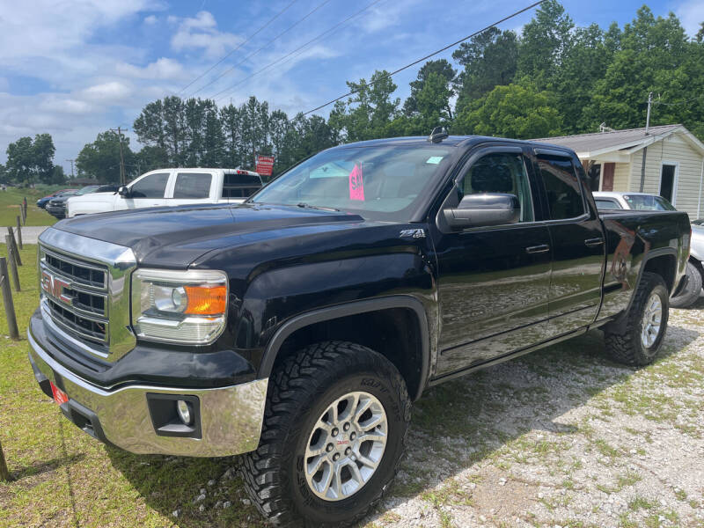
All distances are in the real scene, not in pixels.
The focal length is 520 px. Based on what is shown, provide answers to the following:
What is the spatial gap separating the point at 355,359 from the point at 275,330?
18.4 inches

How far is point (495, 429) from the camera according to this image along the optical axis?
372 cm

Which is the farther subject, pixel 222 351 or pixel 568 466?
pixel 568 466

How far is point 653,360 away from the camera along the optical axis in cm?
525

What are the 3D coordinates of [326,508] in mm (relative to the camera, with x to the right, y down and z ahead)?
(-122, 1149, 2467)

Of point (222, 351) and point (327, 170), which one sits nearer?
point (222, 351)

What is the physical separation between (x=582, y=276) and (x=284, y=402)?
8.69 ft

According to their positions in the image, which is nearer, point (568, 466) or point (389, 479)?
point (389, 479)

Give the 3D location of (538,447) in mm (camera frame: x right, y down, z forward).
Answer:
(1235, 1218, 3479)

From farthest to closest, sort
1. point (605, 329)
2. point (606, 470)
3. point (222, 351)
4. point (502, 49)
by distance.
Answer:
1. point (502, 49)
2. point (605, 329)
3. point (606, 470)
4. point (222, 351)

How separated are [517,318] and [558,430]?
97 centimetres

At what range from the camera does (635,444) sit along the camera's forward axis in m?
3.56

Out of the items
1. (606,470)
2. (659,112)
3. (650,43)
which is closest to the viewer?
(606,470)

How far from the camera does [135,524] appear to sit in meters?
2.58

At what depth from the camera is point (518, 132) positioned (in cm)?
4700

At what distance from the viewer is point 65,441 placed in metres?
3.37

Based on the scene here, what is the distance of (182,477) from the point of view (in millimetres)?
3008

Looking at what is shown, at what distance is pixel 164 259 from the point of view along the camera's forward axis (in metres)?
2.14

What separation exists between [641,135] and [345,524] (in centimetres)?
2147

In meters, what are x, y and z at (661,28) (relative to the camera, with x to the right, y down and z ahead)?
(30.76, -23.41, 52.12)

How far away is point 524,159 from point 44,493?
3601 millimetres

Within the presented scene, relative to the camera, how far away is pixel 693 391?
179 inches

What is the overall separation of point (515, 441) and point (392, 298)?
167 cm
